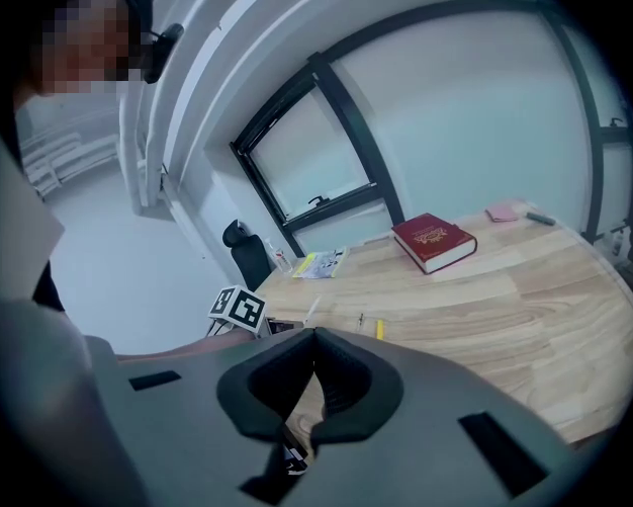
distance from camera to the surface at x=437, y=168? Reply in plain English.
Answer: The estimated depth of the surface at x=437, y=168 from the camera is 26 inches.
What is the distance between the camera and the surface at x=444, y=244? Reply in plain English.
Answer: The camera's distance to the surface at x=444, y=244 comes out to 14 inches.
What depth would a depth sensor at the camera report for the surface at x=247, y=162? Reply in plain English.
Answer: Relative to the camera, the surface at x=247, y=162 sits at a depth of 44 inches.
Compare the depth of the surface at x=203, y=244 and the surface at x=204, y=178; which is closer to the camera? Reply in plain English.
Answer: Between the surface at x=203, y=244 and the surface at x=204, y=178, the one closer to the camera is the surface at x=204, y=178.
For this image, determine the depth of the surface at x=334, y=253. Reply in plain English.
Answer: From the lens, the surface at x=334, y=253 is about 29 inches away.
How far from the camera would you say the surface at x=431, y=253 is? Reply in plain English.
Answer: From where the picture was taken, the surface at x=431, y=253 is about 14 inches away.
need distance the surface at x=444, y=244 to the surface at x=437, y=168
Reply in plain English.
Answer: Straight-line distance, the surface at x=444, y=244 to the surface at x=437, y=168: 26 inches.
